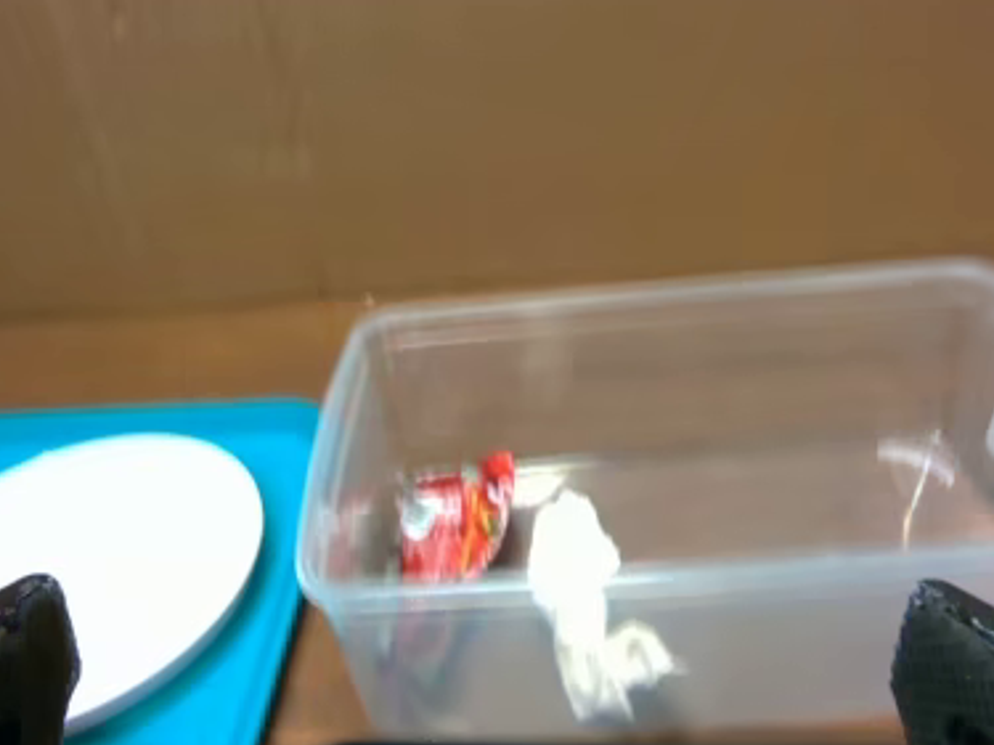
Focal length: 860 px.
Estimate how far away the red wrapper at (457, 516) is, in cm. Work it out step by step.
Actual span: about 5.2 cm
Edges: (401, 516), (507, 516)
Span in the image = 507 - 401 = 106 px
Distance = focal length * actual span / span in the image = 860 * 5.2 / 106 = 42.2 cm
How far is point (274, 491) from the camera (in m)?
0.475
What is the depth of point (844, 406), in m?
0.460
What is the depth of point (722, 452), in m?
0.471
